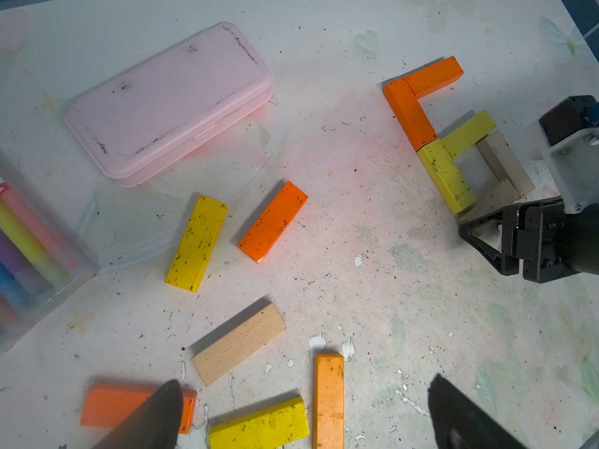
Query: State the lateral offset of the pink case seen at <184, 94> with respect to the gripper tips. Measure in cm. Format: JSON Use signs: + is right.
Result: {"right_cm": -12}
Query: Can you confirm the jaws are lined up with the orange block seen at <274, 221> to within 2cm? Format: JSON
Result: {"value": false}
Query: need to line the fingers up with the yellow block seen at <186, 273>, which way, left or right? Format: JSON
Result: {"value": "left"}
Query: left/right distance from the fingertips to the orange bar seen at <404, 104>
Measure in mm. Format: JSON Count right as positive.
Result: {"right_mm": 126}
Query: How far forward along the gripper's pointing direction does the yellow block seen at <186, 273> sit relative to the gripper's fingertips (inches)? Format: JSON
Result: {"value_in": 6}
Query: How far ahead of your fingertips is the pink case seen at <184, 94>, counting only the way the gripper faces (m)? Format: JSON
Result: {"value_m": 0.23}
